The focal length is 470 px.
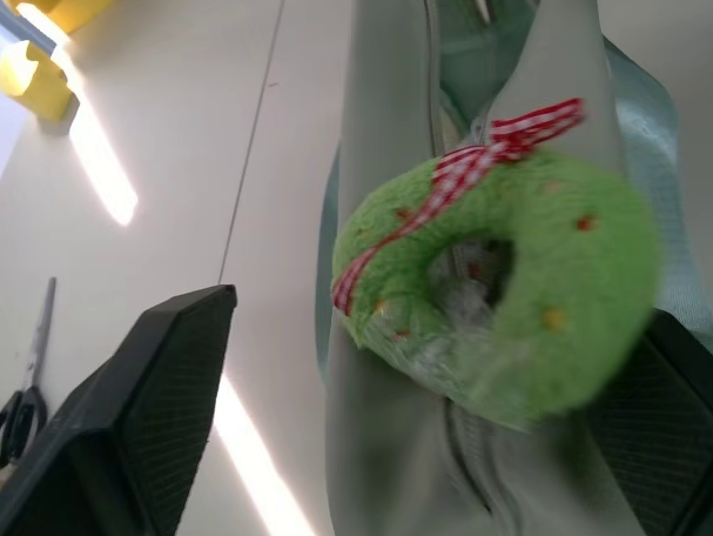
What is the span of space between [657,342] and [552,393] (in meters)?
0.02

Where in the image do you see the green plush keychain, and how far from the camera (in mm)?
[498,301], 77 mm

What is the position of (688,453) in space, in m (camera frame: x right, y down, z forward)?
(0.046, 0.026, 0.064)

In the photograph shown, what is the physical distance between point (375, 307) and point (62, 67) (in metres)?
0.74

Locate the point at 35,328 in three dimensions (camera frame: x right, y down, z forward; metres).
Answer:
(-0.297, 0.056, 0.422)

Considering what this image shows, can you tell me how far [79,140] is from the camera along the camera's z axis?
52.8cm

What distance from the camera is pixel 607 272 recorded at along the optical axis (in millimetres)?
67

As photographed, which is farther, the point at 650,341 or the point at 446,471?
the point at 446,471

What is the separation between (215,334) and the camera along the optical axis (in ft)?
0.30

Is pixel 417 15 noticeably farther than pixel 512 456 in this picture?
Yes

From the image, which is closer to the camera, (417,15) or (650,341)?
(650,341)

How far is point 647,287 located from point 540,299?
0.053ft

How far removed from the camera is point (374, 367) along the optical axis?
94 mm

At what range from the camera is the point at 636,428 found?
0.07 m

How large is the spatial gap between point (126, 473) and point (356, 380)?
4.6cm

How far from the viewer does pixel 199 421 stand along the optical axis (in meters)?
0.08

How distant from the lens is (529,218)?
0.07m

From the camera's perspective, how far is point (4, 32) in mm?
690
